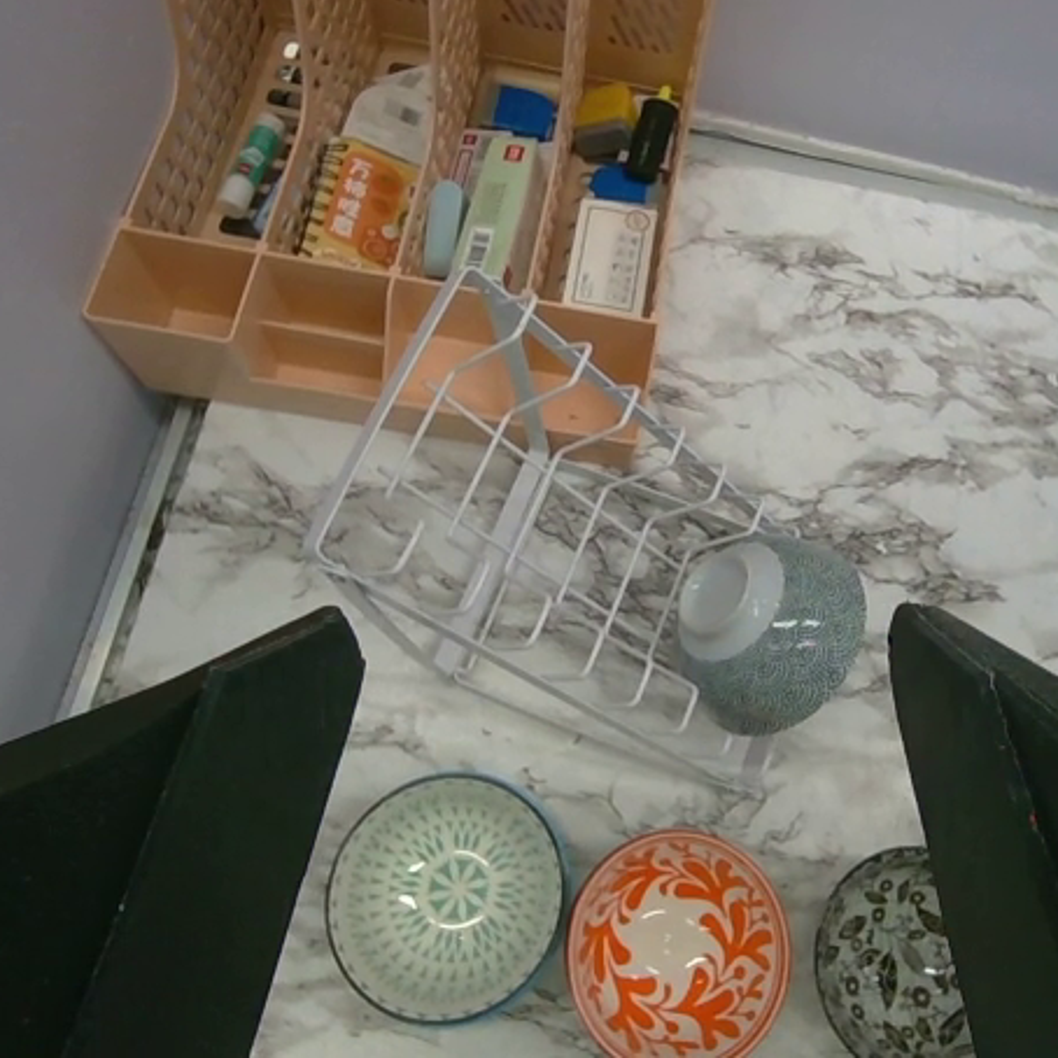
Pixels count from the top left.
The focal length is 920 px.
Laying a cloth over one half of the frame, right or left, which half leaves the part of the grey leaf-patterned bowl near (893, 989) covered? Answer: right
From the camera's own point of view, is the blue-grey bowl near (772, 632) toward its right or left? Answer: right
If the grey leaf-patterned bowl near (893, 989) were slid straight up to the top edge of the photo, would it still be in the right half? Answer: yes
